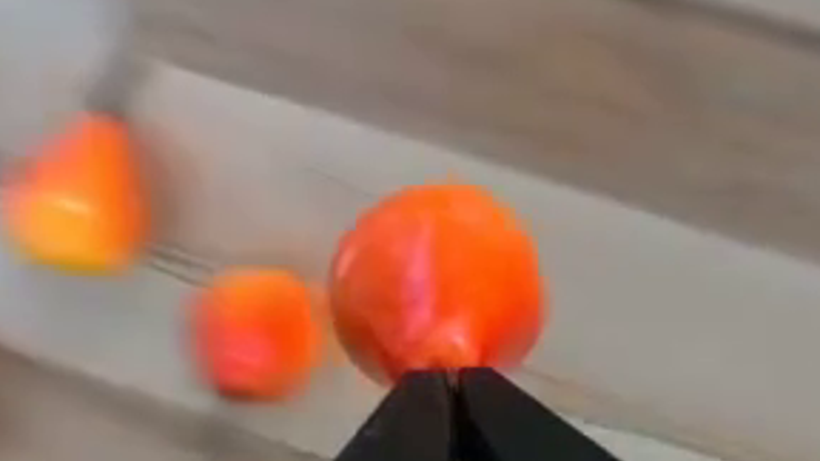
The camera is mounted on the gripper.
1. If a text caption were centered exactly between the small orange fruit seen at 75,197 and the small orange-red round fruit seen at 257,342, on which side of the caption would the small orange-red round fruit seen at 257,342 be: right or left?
right
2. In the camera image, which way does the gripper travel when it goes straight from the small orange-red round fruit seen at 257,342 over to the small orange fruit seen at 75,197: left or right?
left
